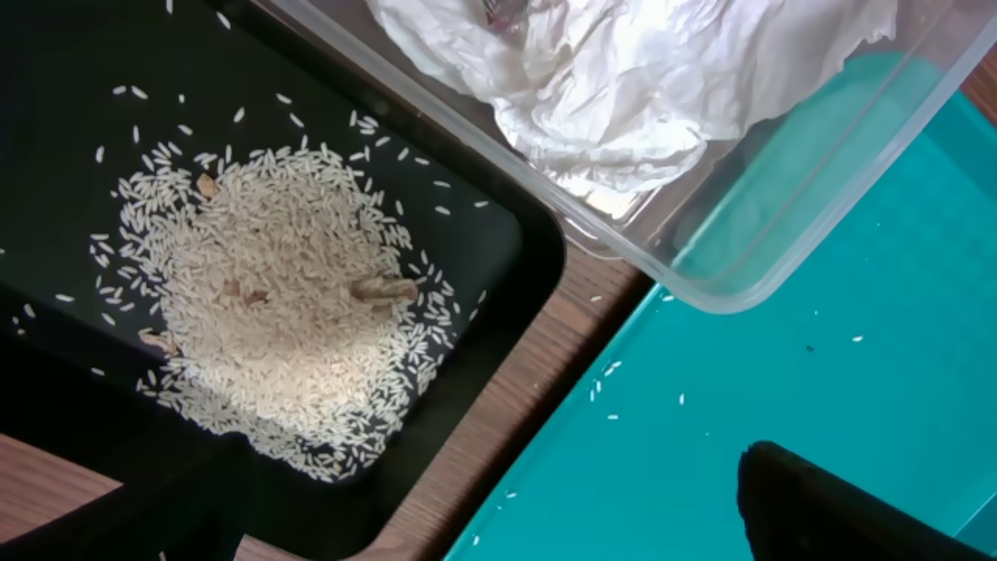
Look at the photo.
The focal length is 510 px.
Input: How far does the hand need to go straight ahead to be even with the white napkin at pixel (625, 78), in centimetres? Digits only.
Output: 13.4
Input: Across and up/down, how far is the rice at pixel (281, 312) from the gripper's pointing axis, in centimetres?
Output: left: 10.0 / down: 4.2
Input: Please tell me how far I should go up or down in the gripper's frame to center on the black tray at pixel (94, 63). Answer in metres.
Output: up: 0.063
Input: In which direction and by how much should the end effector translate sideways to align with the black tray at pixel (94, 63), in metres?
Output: left: 0.160
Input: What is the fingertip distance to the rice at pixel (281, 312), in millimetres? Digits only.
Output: 170
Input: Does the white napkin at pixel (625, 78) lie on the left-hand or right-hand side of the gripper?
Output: right
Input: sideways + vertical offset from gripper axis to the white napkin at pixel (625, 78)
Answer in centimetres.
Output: right: 4.8 / up: 5.8
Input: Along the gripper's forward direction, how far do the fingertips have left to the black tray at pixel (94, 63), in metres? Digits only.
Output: 0.145
